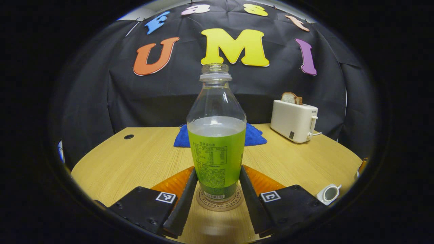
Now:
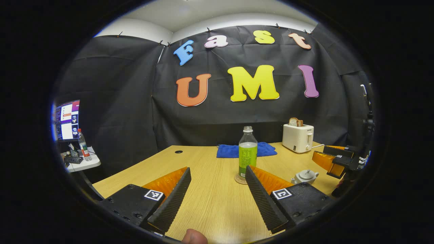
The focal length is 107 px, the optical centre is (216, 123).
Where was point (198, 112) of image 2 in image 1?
[156, 80]
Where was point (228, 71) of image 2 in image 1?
[202, 32]
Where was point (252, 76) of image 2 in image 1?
[234, 38]
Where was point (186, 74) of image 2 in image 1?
[151, 41]
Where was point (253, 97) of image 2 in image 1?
[232, 61]
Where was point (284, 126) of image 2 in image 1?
[276, 102]
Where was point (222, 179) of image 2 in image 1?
hidden
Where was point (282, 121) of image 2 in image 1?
[271, 96]
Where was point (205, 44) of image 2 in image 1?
[182, 12]
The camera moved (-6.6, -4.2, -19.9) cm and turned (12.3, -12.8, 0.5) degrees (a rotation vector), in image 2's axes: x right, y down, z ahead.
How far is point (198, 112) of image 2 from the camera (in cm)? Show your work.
Match in image 1: (156, 80)
Lens distortion: too large to triangulate
Depth by eye ≈ 72.6 cm
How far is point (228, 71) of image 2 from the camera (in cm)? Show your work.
Match in image 1: (202, 32)
Lens distortion: too large to triangulate
Depth by eye ≈ 66.9 cm
